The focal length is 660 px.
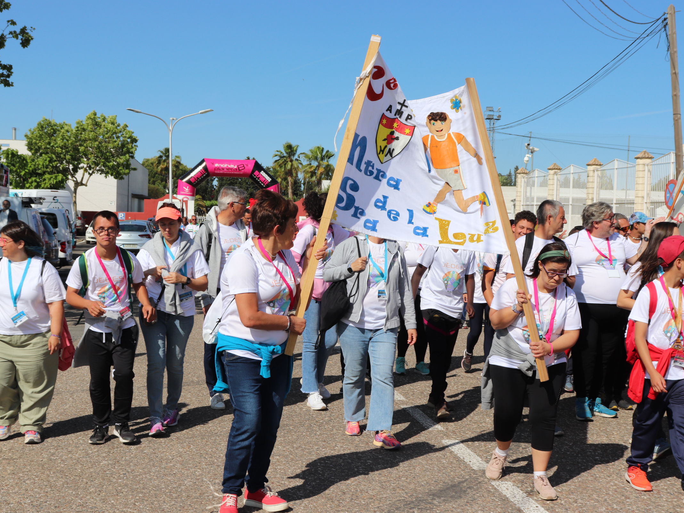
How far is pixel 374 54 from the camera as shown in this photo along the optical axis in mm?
3856

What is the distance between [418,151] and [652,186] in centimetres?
1847

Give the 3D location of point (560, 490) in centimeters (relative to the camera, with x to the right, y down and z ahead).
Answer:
(141, 152, 432)

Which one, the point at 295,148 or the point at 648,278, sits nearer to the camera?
the point at 648,278

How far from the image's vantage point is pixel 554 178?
26986 mm

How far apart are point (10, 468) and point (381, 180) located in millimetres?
3187

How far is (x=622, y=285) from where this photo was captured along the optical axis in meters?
5.79

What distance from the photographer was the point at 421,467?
471 centimetres

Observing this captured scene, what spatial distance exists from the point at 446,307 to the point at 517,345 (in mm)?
2093

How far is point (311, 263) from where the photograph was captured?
12.3ft

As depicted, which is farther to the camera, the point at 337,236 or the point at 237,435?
the point at 337,236

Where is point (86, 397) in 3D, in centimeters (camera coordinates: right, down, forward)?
(-250, 138, 642)

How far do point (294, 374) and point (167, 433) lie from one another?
2.46 metres

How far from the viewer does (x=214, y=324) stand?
451cm

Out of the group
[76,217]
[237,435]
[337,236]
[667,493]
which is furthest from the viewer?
[76,217]

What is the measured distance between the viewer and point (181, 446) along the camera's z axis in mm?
5018

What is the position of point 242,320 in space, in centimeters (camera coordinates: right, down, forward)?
(-53, 35, 353)

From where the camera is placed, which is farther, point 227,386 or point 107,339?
point 107,339

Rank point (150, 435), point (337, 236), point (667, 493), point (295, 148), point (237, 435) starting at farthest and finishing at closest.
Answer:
point (295, 148)
point (337, 236)
point (150, 435)
point (667, 493)
point (237, 435)

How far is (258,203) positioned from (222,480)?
73.1 inches

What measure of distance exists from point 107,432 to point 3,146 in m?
75.1

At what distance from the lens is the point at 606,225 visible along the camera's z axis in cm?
609

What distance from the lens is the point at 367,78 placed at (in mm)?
3926
